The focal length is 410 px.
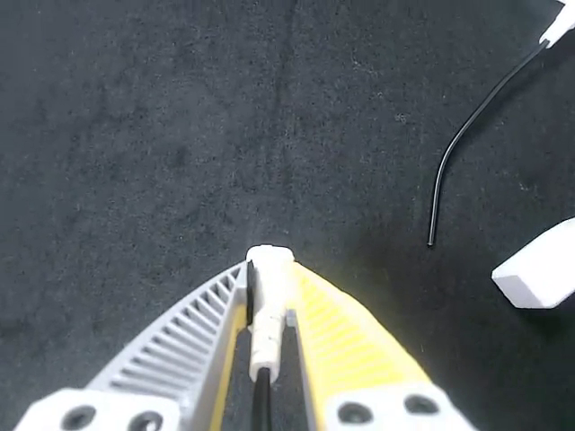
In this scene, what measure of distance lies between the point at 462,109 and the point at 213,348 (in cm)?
19.4

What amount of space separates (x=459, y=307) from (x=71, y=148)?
0.231 meters

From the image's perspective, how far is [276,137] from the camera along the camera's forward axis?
0.759ft

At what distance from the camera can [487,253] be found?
0.203 meters

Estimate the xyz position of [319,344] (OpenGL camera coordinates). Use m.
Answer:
(0.010, -0.031, -0.096)

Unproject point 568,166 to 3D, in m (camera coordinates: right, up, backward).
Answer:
(0.149, 0.023, -0.210)

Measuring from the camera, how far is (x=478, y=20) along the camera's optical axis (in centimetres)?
23.5

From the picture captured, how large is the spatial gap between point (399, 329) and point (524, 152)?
113mm

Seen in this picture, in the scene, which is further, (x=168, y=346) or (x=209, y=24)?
(x=209, y=24)

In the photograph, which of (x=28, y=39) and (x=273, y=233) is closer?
(x=273, y=233)

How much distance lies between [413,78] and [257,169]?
102 millimetres

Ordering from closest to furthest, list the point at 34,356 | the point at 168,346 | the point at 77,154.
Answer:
the point at 168,346 → the point at 34,356 → the point at 77,154

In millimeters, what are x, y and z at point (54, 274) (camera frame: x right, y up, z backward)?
(-122, -35, -224)

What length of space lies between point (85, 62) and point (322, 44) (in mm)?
148

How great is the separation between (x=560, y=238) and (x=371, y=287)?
8.6cm

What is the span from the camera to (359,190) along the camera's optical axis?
8.58 inches

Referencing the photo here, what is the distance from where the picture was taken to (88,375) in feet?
0.681

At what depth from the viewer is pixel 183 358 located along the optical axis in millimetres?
88

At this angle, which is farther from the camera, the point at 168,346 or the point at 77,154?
the point at 77,154

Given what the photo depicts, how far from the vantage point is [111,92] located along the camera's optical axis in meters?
0.251

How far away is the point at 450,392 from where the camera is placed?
0.622 ft

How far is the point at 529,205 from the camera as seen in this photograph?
20.7cm

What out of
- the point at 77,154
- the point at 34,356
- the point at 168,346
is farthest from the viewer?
the point at 77,154
